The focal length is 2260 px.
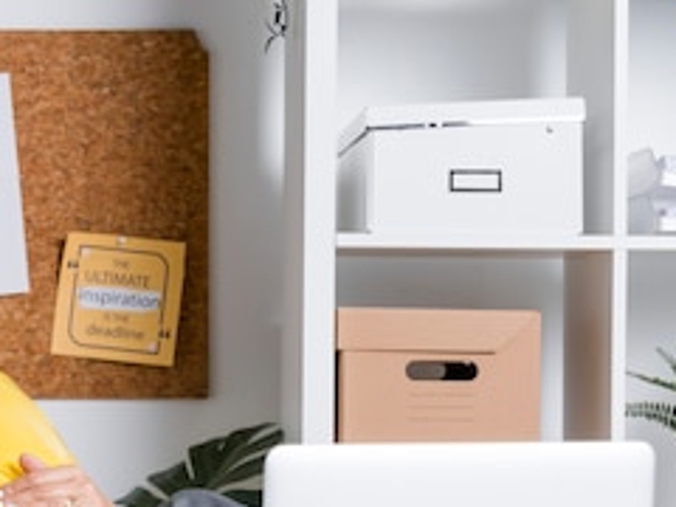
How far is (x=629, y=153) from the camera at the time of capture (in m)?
3.44

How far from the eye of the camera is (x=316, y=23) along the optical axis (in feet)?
10.4

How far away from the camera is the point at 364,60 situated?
354 cm

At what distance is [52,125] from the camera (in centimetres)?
347

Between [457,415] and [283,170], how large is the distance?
0.54m

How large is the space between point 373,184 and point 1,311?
26.0 inches

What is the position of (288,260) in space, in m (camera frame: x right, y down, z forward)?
(-0.07, 0.01, 3.34)

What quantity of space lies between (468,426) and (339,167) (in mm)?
501

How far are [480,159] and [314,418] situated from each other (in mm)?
430

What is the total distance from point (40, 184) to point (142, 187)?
0.16 metres

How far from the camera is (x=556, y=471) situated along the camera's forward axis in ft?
4.82

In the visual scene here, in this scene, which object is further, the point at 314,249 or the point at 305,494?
the point at 314,249

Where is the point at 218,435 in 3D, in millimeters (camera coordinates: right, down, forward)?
(-185, 281, 3496)

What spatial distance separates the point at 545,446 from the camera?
1.48 m

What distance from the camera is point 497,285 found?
3.53 m

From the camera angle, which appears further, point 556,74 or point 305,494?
point 556,74

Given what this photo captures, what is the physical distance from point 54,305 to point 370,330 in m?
0.57

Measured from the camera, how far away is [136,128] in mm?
3485

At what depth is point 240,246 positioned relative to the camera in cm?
351

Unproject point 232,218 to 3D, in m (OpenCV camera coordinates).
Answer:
(-0.16, -0.05, 3.51)
